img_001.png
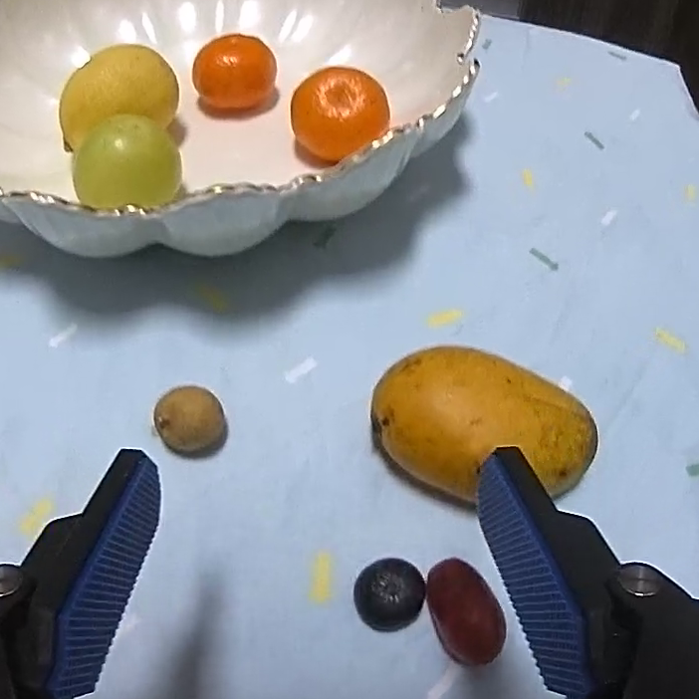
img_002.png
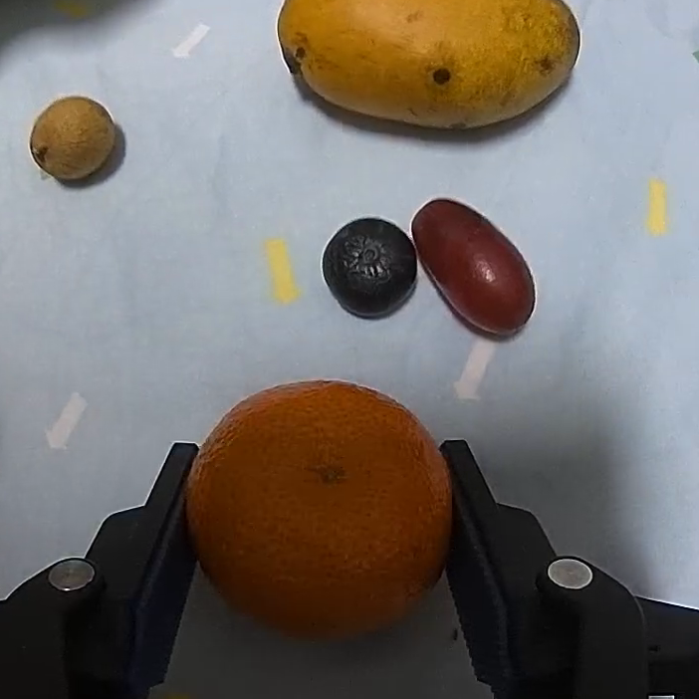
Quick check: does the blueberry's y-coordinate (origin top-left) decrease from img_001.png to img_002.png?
yes

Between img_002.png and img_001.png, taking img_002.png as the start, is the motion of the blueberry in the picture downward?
yes

